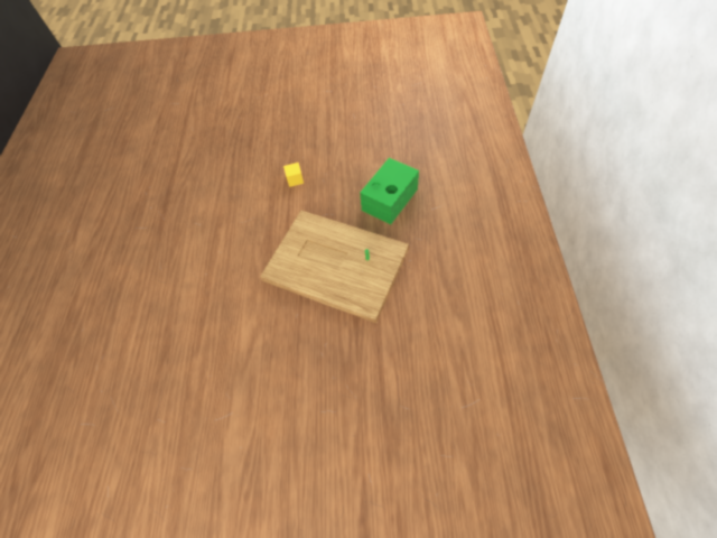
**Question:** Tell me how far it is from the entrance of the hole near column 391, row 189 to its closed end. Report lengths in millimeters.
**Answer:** 15 millimetres

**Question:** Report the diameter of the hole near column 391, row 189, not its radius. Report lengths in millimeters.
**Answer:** 22 millimetres

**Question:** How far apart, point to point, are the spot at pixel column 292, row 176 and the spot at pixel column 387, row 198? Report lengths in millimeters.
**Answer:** 202 millimetres

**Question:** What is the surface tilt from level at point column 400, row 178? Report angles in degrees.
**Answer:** 0 deg

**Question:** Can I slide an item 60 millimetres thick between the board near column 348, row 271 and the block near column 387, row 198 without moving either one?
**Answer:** Nope

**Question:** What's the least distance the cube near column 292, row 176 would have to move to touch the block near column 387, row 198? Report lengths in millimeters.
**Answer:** 137 millimetres

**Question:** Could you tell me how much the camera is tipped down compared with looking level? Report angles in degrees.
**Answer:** 59 deg

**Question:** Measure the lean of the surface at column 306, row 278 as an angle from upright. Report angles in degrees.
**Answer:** 90 deg

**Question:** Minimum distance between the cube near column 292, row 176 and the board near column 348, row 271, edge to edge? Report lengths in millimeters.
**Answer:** 78 millimetres

